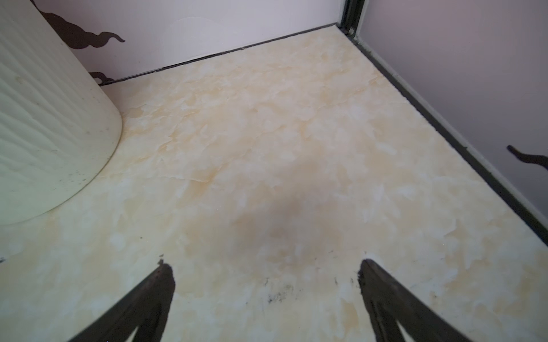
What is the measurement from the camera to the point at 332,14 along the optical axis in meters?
0.451

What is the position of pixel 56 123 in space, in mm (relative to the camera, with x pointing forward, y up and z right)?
(214, 40, -234)

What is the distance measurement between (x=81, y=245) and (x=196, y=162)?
0.156 m

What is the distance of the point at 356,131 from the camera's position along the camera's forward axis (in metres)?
0.273

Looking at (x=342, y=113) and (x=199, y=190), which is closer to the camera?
(x=199, y=190)

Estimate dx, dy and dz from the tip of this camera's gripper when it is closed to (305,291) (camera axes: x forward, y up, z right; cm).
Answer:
(8.9, -6.5, 3.9)

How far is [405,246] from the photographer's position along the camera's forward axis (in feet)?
0.641

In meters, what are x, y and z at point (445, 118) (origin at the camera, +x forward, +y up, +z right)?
(0.316, 0.068, 0.295)

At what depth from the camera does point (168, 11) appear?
14.49 inches

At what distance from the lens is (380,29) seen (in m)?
0.394

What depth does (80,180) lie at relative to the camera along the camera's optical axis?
0.834 ft

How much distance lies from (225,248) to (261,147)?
13.1 cm

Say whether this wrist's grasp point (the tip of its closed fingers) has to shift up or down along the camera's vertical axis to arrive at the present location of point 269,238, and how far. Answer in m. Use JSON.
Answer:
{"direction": "down", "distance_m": 0.028}

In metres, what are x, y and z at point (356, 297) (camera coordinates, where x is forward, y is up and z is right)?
(0.178, -0.118, 0.084)

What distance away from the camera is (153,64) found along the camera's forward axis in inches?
16.58

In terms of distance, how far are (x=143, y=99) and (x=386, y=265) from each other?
0.427 meters

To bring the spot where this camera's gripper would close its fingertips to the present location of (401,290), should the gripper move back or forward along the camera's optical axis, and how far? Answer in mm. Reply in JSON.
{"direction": "back", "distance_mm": 24}

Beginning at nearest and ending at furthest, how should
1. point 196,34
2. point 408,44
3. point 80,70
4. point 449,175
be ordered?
point 449,175 → point 80,70 → point 408,44 → point 196,34

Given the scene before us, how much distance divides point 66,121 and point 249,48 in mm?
323

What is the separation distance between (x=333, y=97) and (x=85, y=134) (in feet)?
1.154

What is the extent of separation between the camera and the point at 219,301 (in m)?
0.186

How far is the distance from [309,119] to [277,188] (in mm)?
118

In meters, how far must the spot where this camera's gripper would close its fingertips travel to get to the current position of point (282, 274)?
0.114

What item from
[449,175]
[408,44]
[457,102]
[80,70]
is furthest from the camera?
[408,44]

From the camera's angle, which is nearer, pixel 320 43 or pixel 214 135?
pixel 214 135

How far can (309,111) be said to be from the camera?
0.300 metres

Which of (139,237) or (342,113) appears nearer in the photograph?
(139,237)
